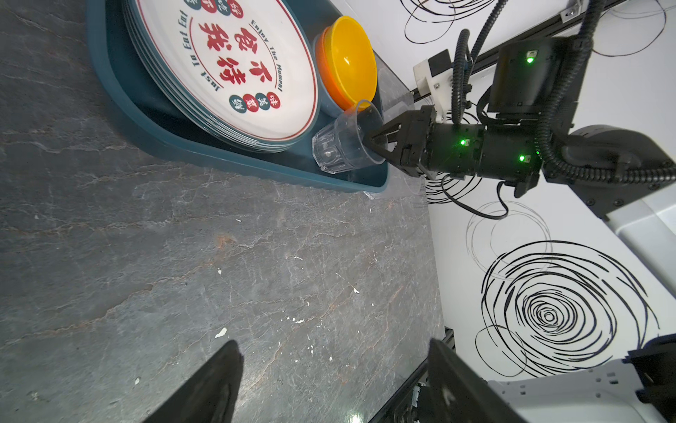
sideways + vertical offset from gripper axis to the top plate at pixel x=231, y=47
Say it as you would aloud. Left by eleven centimetres / up by twelve centimetres.
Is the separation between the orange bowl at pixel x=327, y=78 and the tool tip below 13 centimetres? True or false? False.
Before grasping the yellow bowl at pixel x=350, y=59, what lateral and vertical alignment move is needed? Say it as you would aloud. Right by three centimetres / up by thirteen centimetres.
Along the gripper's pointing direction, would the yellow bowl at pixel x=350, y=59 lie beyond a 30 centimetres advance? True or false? True.
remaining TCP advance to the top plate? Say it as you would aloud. Twenty-four centimetres.
